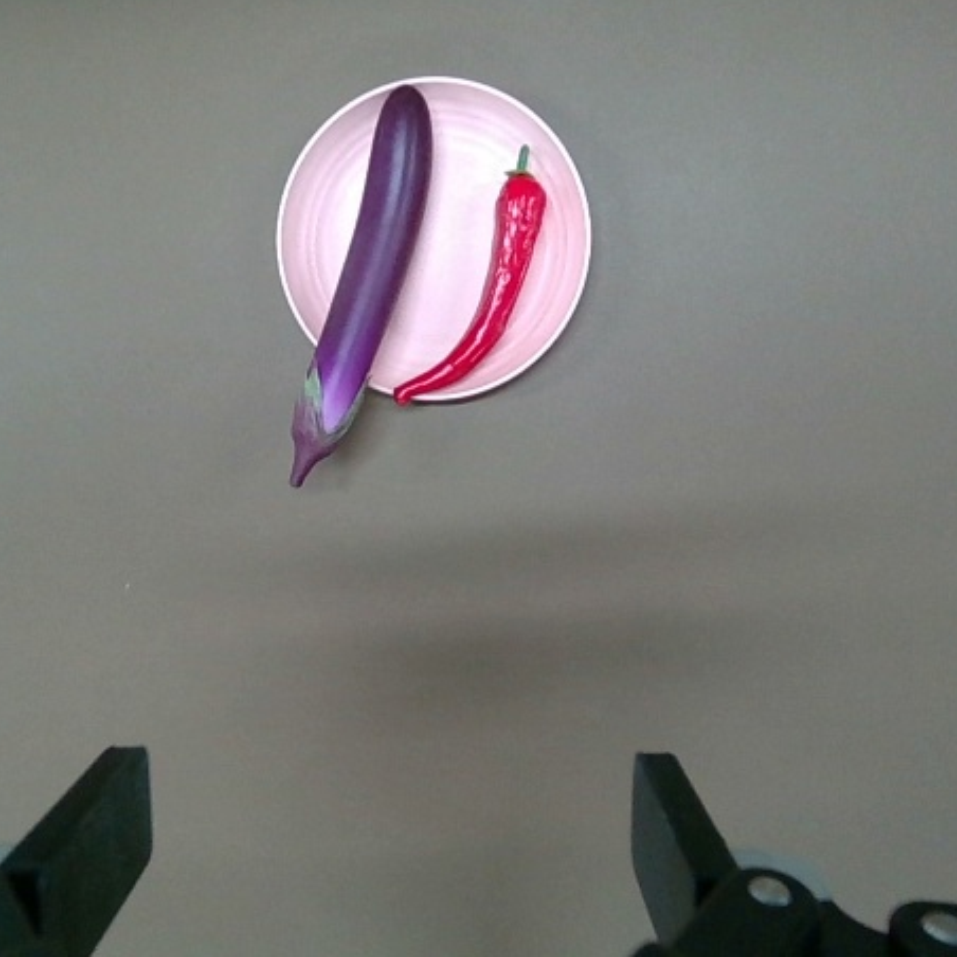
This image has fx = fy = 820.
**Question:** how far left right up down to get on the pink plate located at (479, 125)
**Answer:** Adjust 0.030 m right and 0.240 m up.

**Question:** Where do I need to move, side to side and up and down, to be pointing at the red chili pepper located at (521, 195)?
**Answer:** You'd go 0.055 m right and 0.192 m up.

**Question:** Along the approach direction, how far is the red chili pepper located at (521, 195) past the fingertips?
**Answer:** About 0.352 m.

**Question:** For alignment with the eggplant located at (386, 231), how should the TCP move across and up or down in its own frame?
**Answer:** You'd move 0.027 m left and 0.169 m up.

